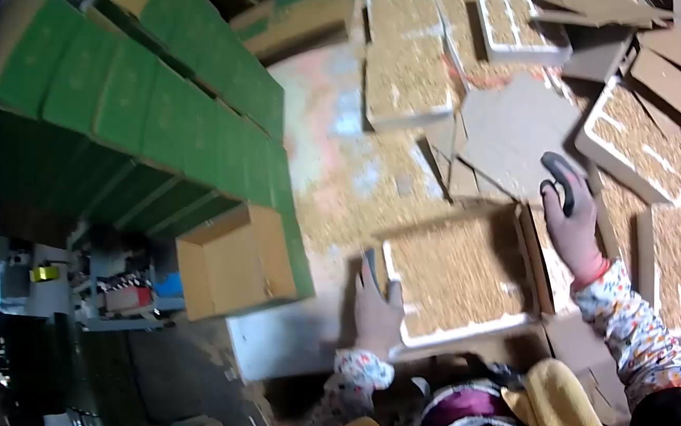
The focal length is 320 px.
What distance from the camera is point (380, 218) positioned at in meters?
0.674

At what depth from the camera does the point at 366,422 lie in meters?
0.265

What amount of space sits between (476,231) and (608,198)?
0.936 feet

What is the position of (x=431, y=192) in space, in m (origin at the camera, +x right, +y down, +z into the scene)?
(0.187, -0.043, 0.644)

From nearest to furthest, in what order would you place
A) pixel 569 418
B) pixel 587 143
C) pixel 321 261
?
pixel 569 418 → pixel 587 143 → pixel 321 261

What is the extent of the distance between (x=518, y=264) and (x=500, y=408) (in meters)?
0.276

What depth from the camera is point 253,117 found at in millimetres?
687

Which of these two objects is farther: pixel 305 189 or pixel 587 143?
pixel 305 189

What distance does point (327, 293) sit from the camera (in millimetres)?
689

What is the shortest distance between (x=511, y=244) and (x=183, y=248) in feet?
2.178

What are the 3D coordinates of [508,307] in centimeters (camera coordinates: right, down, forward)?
(26.6, 15.4, 44.8)

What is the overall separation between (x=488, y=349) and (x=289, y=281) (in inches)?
17.24

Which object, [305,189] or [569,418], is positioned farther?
[305,189]

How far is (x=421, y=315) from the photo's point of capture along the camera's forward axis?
0.495 m

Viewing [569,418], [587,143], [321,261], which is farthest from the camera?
[321,261]

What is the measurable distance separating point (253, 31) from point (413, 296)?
833 millimetres

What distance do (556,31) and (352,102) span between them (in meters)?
0.507

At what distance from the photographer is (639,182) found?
16.26 inches

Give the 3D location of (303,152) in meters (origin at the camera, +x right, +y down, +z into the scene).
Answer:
(-0.095, -0.149, 0.780)

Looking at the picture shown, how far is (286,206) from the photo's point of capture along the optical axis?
72.1 cm

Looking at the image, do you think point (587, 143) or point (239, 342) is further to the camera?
point (239, 342)

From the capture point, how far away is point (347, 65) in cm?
79.6

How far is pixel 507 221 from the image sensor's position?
47.9cm
